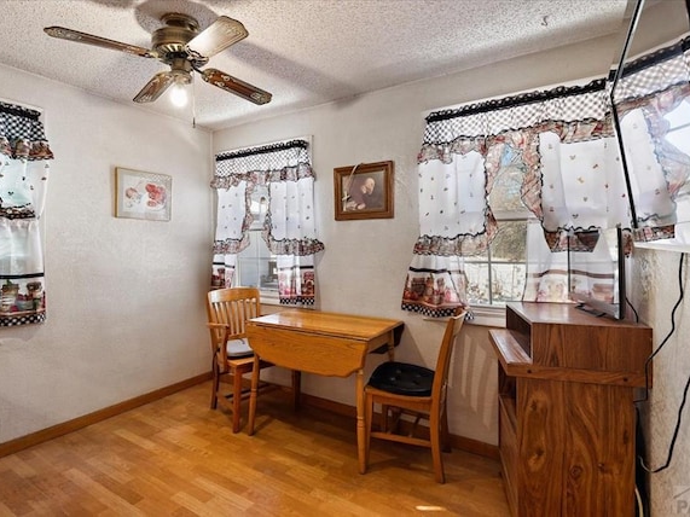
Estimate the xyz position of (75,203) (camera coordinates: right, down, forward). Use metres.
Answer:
(-1.86, -0.38, 2.41)

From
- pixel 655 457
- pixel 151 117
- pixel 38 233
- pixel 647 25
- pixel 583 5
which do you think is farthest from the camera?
pixel 151 117

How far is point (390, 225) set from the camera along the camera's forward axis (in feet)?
8.08

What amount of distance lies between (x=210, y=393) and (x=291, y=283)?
4.01 ft

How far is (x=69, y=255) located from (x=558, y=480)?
118 inches

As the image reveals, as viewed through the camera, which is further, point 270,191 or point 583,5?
point 270,191

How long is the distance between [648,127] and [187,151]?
3133 millimetres

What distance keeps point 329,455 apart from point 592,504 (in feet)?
4.26

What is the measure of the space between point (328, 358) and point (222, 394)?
1263 mm

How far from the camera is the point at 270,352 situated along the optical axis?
7.45 ft

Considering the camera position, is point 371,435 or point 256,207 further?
point 256,207

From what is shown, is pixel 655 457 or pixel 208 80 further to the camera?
pixel 208 80

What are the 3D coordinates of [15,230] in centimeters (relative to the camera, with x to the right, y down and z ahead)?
(-199, -17, 209)

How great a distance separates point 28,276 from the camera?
2.14 m

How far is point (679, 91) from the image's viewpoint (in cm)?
80

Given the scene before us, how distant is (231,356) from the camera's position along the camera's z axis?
8.25 ft

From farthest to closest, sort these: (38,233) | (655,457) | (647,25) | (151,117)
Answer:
(151,117) > (38,233) > (655,457) > (647,25)

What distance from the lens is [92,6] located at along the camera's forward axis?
155 cm

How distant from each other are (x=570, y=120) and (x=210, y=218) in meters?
2.87

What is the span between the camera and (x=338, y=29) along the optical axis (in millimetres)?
1773

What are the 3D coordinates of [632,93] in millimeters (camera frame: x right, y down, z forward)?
(860, -495, 1107)

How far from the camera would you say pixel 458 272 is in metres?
2.21

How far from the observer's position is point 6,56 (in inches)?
77.8
